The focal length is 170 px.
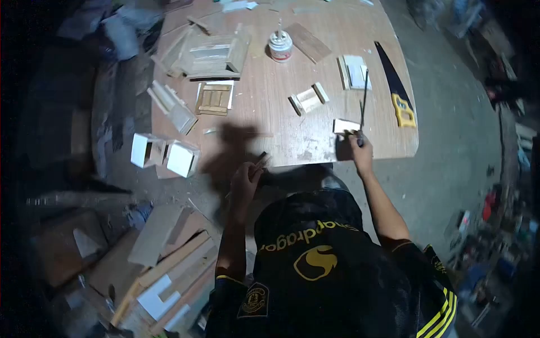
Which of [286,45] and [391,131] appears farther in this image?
[391,131]

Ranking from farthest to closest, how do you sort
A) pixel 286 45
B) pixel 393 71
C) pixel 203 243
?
pixel 203 243
pixel 393 71
pixel 286 45

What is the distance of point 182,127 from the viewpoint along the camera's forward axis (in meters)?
0.56

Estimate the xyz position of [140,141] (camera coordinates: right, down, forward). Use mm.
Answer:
(-500, -119, 465)

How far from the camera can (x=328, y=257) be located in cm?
26.7

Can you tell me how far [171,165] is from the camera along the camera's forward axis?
580 millimetres

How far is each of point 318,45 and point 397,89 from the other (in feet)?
1.25

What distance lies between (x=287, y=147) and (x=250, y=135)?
147 millimetres

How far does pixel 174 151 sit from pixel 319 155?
1.784ft

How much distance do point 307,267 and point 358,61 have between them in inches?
27.14

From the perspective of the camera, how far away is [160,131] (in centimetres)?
64.0

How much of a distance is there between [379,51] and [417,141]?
1.439 feet

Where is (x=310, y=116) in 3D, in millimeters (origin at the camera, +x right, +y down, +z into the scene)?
(112, -212, 601)

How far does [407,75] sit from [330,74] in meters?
0.39

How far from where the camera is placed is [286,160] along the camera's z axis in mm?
634

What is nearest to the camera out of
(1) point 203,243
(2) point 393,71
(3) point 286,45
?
(3) point 286,45

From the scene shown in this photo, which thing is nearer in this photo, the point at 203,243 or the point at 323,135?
the point at 323,135

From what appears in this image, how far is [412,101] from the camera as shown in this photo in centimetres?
54.8

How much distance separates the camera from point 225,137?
0.63m

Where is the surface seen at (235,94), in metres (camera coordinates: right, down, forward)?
(-0.166, -0.307, 0.594)

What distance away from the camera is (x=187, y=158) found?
566 millimetres

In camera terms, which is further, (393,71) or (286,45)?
(393,71)

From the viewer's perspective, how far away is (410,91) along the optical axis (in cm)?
53.9
